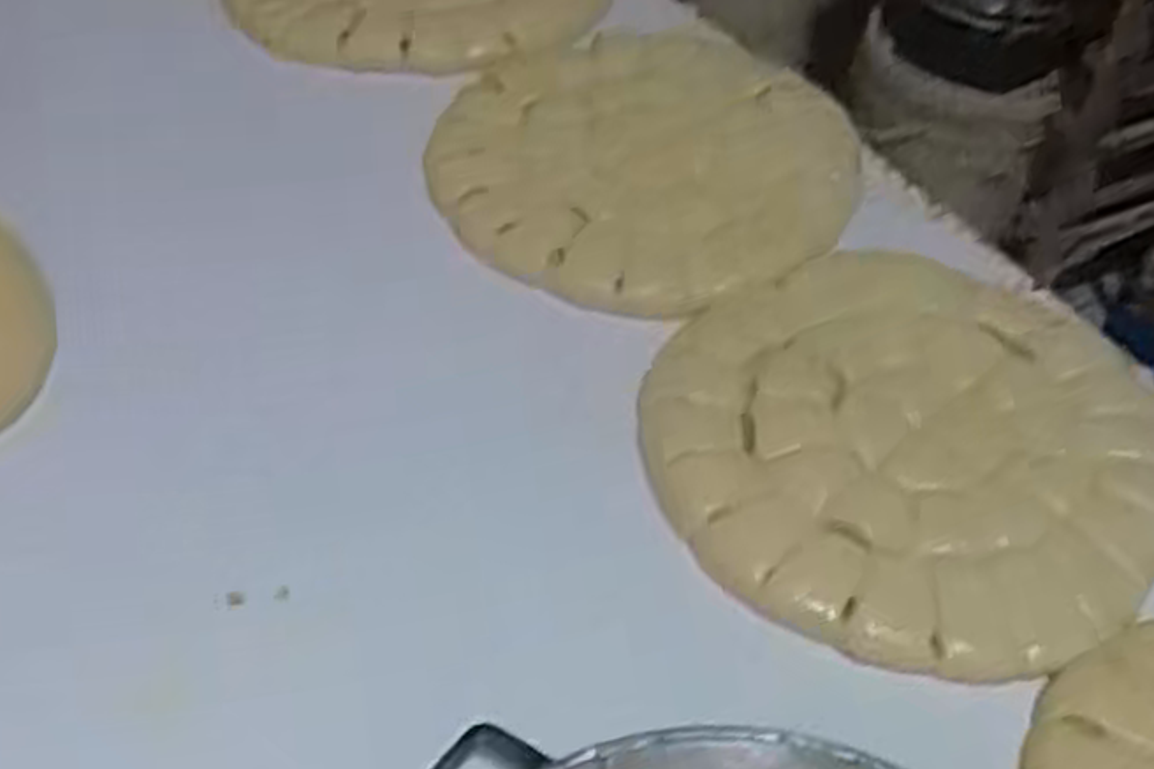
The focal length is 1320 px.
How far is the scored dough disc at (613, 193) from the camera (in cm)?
89.8
